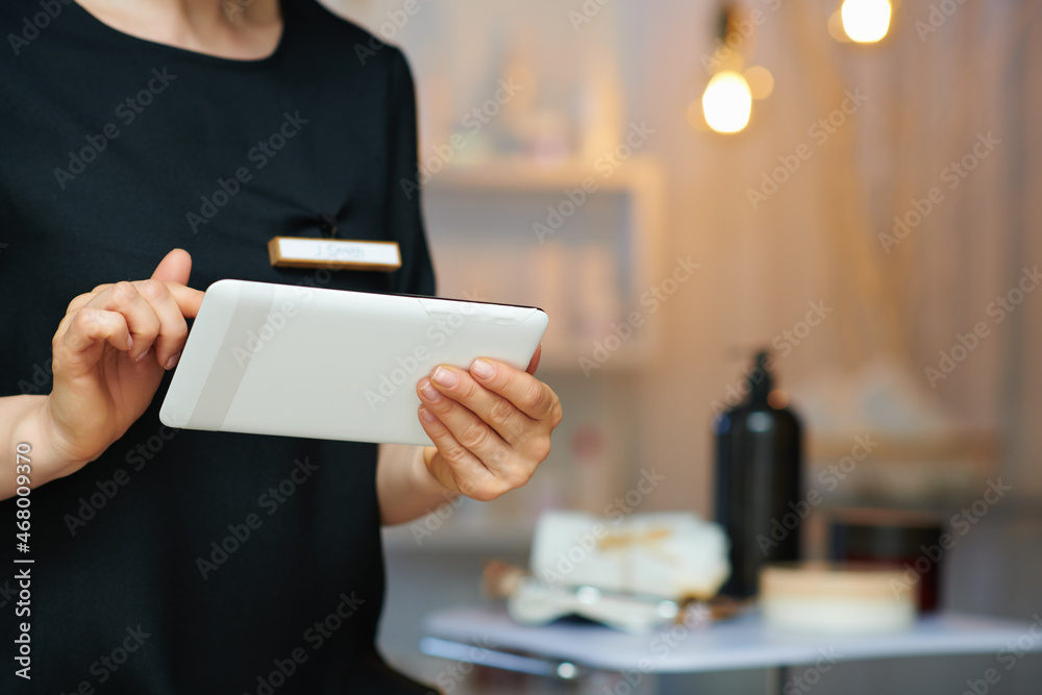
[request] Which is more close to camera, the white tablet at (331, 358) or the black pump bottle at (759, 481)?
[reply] the white tablet
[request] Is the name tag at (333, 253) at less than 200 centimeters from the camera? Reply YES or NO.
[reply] YES
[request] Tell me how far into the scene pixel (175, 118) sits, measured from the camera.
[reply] 89.4 centimeters
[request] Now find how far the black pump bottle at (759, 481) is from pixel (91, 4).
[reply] 65.1 centimeters
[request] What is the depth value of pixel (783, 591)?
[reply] 114.7 centimeters
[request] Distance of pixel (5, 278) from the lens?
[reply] 83.1 centimeters
